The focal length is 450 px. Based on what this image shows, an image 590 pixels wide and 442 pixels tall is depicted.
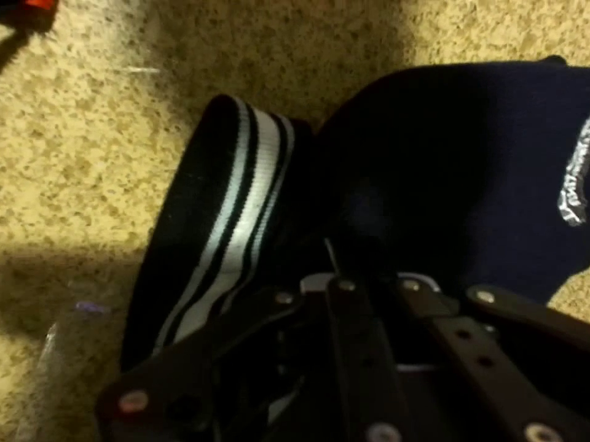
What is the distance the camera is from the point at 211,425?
0.09 meters

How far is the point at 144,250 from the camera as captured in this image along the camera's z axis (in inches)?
9.25

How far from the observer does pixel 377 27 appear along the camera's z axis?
0.812 ft

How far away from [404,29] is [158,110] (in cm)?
14.2

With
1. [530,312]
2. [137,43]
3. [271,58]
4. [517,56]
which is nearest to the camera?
[530,312]

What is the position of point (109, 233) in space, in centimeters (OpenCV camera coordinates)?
(-9.6, 0.6, 22.8)

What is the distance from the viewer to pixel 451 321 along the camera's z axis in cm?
10.6

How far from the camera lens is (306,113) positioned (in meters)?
0.25

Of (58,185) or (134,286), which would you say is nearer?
(58,185)

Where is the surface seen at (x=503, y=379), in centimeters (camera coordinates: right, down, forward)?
(3.8, 2.9, 8.5)

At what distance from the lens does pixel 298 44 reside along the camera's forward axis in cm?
23.6

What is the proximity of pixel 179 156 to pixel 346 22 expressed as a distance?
4.48 inches

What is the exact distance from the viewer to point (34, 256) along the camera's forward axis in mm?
218

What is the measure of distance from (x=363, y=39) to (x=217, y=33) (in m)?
0.08

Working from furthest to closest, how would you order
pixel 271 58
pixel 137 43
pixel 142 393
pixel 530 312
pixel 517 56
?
pixel 517 56 → pixel 271 58 → pixel 137 43 → pixel 530 312 → pixel 142 393

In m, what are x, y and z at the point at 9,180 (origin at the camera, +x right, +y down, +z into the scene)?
(-0.135, -0.019, 0.207)

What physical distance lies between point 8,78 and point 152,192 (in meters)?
0.08

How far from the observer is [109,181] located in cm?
22.2

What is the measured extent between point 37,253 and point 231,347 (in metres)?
0.17

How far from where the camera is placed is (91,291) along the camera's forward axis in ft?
0.76

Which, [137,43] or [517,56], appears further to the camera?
[517,56]

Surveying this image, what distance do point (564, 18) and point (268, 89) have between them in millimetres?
192
